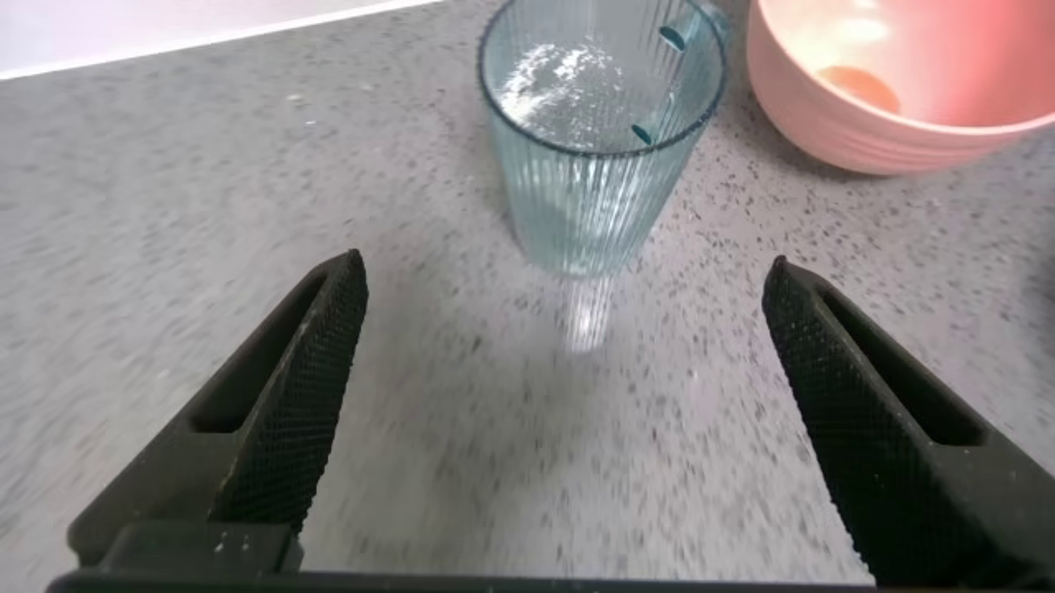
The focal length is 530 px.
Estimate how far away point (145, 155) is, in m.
0.310
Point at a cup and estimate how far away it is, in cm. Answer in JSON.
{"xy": [602, 68], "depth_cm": 22.9}
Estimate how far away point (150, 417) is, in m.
0.249
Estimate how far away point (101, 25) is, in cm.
32.2
